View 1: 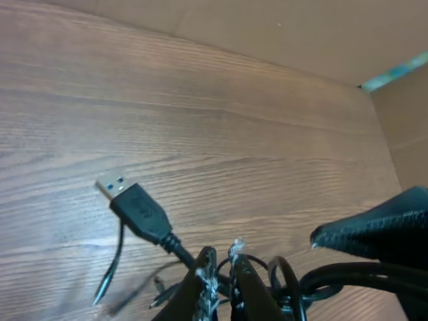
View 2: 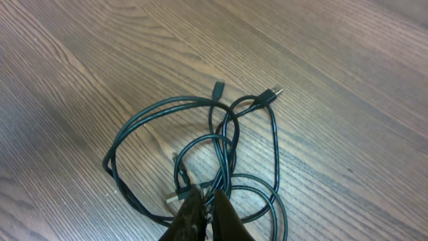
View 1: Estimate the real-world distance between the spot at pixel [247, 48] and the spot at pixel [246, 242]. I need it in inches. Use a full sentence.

Measured point to point, the spot at pixel [247, 48] and the spot at pixel [246, 242] are 17.0 in apart.

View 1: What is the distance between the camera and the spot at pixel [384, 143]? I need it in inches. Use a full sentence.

Along the camera's viewing axis, the spot at pixel [384, 143] is 36.4 in out.

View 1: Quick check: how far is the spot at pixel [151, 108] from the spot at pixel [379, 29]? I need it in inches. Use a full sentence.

As the crow flies, the spot at pixel [151, 108] to the spot at pixel [379, 29] is 22.6 in.

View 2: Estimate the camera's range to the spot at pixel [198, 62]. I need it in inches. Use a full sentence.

Looking through the camera, the spot at pixel [198, 62] is about 12.2 in away.

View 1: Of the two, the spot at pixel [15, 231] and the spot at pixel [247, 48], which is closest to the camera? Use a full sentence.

Of the spot at pixel [15, 231] and the spot at pixel [247, 48], the camera is closer to the spot at pixel [15, 231].

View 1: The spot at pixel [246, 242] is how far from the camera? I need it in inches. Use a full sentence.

Looking through the camera, the spot at pixel [246, 242] is about 20.4 in away.

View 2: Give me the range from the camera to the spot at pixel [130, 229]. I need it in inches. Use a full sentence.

Along the camera's viewing axis, the spot at pixel [130, 229] is 9.8 in out.

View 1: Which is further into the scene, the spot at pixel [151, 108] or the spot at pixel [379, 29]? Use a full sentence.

Between the spot at pixel [379, 29] and the spot at pixel [151, 108], the one that lies farther from the camera is the spot at pixel [379, 29].

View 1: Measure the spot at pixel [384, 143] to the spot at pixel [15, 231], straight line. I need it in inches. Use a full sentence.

The 3D distance between the spot at pixel [384, 143] and the spot at pixel [15, 231] comes to 39.0 in.

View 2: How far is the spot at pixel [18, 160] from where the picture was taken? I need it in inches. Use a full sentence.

Measured from the camera, the spot at pixel [18, 160] is 10.9 in away.

